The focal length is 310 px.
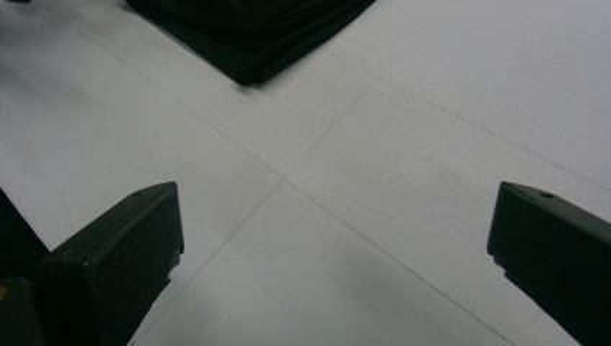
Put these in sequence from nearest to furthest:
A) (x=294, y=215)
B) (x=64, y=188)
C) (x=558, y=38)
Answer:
(x=294, y=215)
(x=64, y=188)
(x=558, y=38)

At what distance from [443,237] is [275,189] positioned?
0.087 metres

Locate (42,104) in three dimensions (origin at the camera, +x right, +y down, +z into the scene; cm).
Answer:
(-18.3, -4.8, 21.7)

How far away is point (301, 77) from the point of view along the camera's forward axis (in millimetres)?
206

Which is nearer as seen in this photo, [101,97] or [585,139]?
[585,139]

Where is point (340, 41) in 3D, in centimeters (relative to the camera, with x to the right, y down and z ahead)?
(2.6, -9.3, 21.9)

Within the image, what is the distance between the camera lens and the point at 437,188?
16.1 centimetres

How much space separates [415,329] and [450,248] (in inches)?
1.59

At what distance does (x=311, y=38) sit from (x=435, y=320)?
0.178 m

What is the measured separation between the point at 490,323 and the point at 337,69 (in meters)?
0.162

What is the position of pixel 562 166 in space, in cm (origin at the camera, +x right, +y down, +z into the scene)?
(13.5, -0.4, 16.1)

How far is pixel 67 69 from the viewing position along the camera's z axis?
0.758ft

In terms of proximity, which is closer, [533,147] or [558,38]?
[533,147]

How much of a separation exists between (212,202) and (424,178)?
0.114 m

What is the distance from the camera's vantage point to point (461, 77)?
0.639ft

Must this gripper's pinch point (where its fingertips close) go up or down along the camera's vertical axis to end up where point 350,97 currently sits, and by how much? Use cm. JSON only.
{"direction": "up", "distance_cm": 5.6}

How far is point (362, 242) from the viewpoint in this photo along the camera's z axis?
0.152 m

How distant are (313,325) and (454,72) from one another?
0.558 ft

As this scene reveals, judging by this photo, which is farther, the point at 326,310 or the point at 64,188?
the point at 64,188

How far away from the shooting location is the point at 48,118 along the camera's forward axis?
21.0 centimetres

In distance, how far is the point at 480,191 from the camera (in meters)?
0.159

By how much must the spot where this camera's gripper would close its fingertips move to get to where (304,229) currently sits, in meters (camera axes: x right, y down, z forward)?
(-0.009, 0.020, 0.045)

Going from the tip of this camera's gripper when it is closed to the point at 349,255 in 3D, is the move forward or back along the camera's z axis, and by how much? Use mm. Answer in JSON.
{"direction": "forward", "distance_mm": 37}

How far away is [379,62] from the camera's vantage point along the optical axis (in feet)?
0.676

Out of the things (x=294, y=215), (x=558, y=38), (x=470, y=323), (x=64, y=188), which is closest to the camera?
(x=470, y=323)

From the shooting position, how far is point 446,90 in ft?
0.626

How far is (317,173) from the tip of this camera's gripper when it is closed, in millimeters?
60
